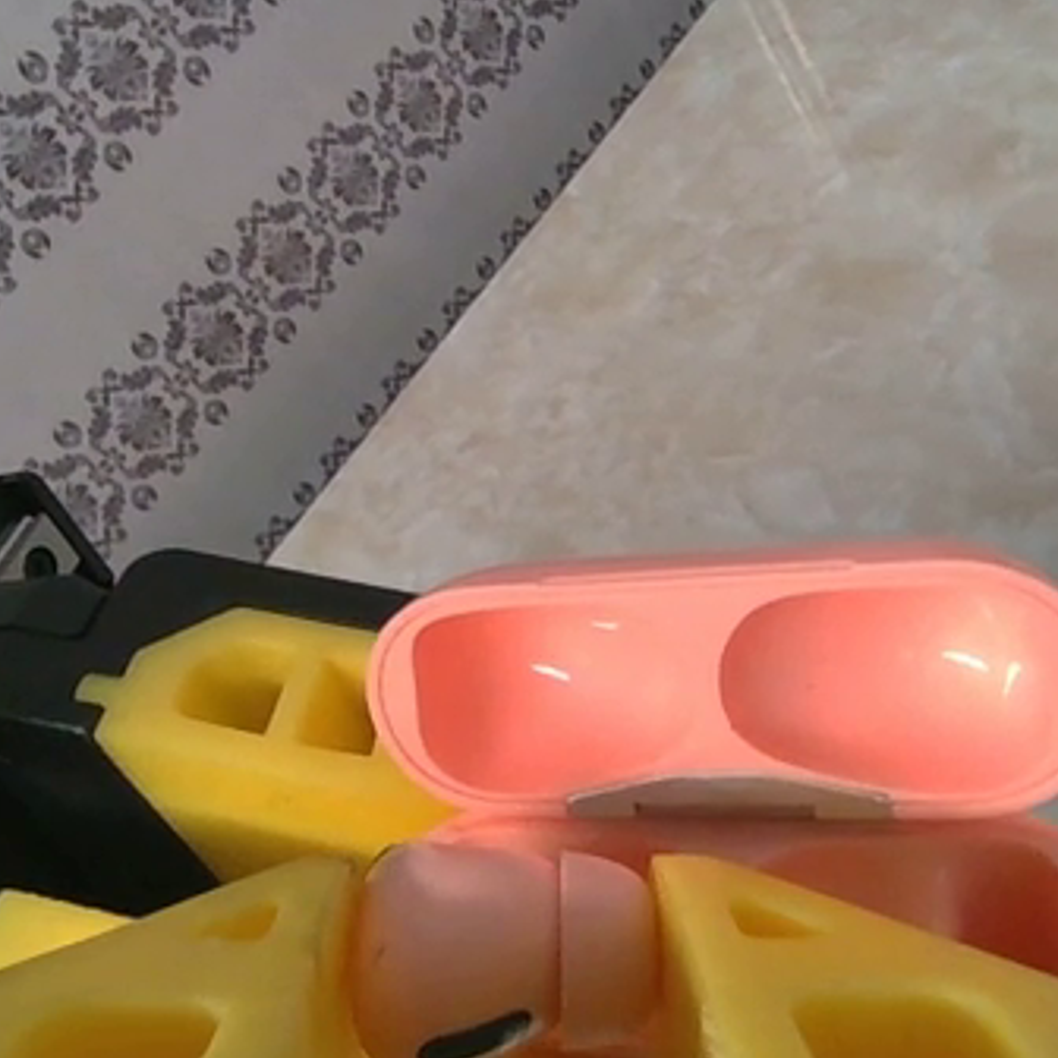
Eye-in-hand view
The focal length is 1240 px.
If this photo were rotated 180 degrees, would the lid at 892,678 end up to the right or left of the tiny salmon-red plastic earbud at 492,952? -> Left.
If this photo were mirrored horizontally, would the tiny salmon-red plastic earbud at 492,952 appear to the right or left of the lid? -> Right.
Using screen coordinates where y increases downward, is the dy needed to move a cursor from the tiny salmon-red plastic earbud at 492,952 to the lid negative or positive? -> Negative.
